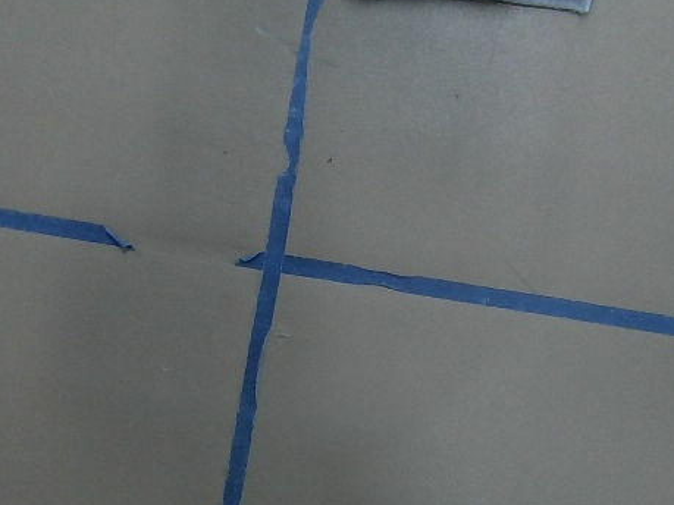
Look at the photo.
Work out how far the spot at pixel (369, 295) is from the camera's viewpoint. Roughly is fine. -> Maybe 356 mm.
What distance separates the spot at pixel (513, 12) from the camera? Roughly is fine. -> Somewhere near 360 mm.
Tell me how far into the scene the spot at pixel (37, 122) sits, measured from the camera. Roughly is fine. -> Maybe 366 mm.
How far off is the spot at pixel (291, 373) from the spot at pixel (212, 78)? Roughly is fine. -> They're about 160 mm apart.
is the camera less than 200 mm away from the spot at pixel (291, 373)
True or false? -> false
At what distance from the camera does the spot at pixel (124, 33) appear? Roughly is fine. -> 366 mm or so.
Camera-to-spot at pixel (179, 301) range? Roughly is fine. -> About 360 mm from the camera.
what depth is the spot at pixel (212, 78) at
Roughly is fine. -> That's 364 mm.
